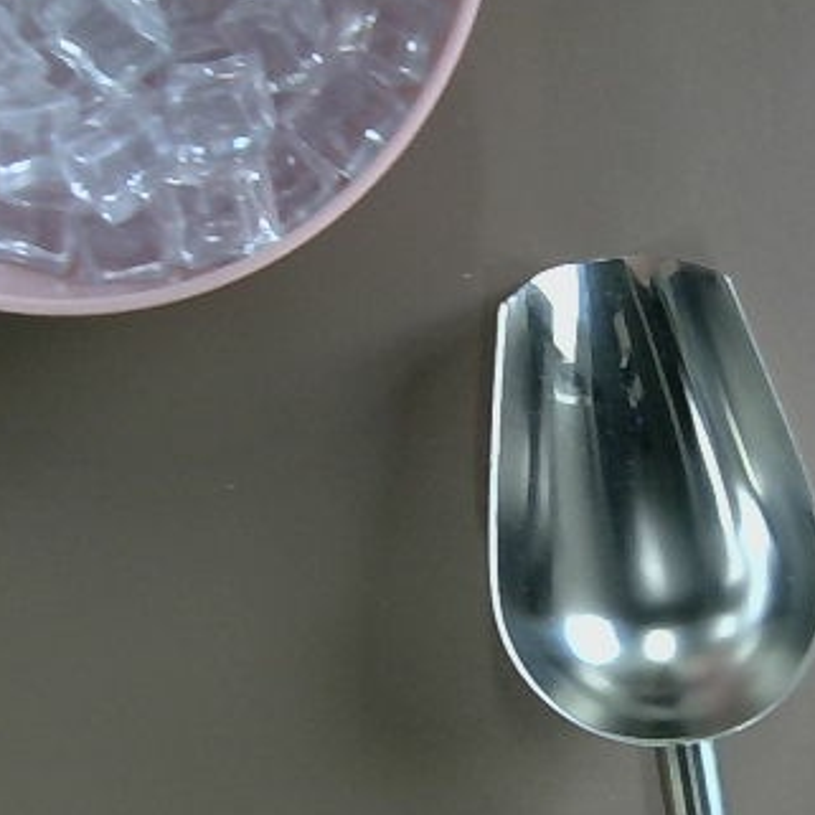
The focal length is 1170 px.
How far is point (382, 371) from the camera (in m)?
0.37
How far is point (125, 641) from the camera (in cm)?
37.2
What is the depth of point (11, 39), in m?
0.30
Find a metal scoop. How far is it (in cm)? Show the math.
Position in the image: (658, 531)
Opposite edges: (514, 662), (808, 662)
Span in pixels = 808 - 514 = 294 px
True span ~ 8.5 cm
Depth = focal length * true span / span in pixels = 1170 * 8.5 / 294 = 33.8 cm
